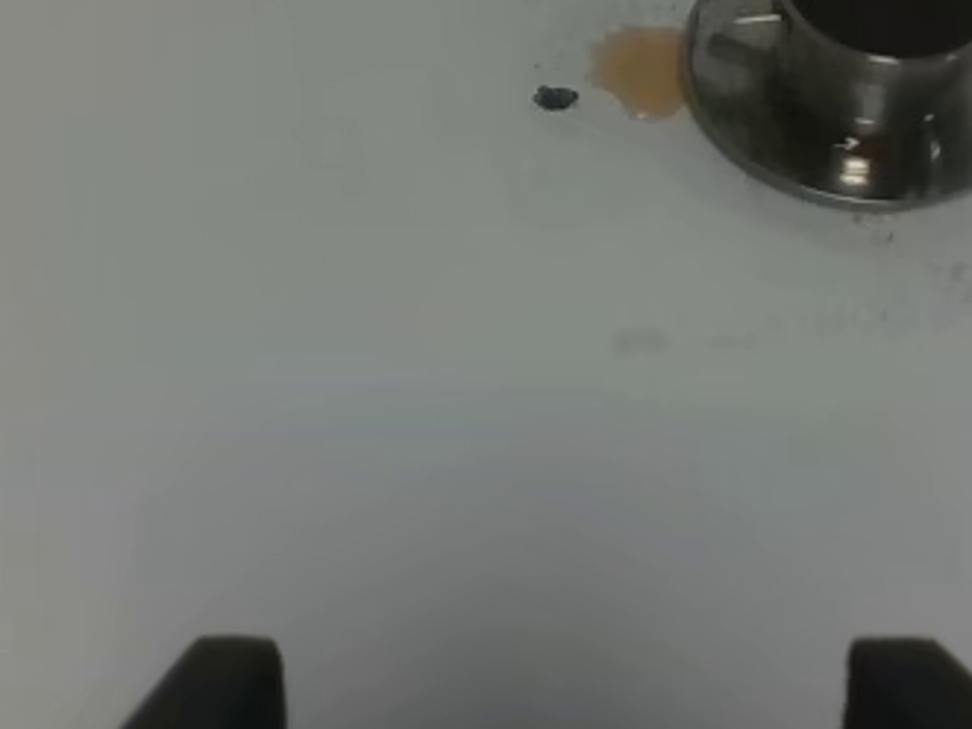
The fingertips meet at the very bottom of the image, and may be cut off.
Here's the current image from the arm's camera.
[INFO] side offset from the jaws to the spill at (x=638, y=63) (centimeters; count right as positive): +2.8
